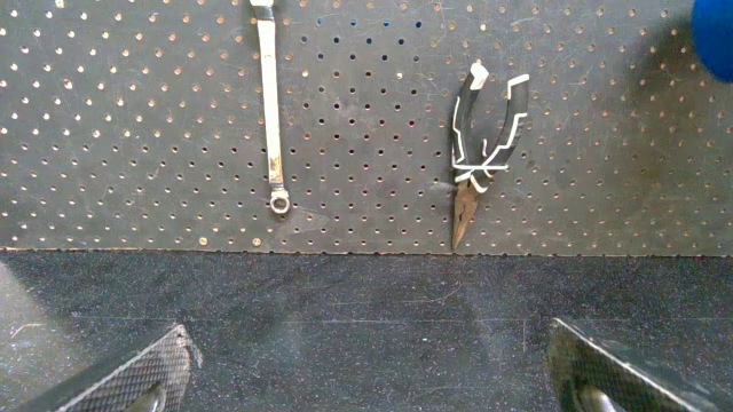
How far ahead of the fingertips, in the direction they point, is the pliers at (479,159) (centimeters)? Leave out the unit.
25.8
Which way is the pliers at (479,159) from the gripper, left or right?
right
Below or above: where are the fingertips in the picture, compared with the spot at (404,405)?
above
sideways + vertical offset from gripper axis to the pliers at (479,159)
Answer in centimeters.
right by 9.3, down by 3.8
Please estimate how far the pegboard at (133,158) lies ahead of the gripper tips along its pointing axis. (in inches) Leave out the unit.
9.2
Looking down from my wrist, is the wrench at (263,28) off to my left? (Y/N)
Y
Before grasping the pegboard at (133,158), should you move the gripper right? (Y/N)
N
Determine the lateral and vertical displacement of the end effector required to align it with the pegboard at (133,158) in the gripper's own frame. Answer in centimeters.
left by 21.9, down by 3.6
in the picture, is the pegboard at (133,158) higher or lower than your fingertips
higher
